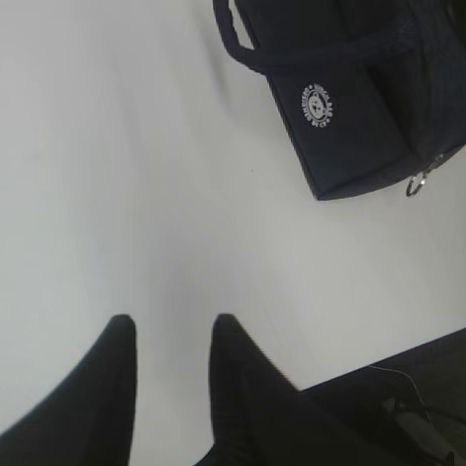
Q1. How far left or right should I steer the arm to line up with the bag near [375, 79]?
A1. Right 13.0 centimetres.

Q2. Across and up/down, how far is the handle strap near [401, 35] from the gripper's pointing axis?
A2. Right 12.1 centimetres, then up 7.2 centimetres.

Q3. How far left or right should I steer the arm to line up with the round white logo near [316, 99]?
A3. Right 11.3 centimetres.

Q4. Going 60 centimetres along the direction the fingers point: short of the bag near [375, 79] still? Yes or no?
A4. No.

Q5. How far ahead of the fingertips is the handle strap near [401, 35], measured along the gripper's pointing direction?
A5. 17.7 centimetres.

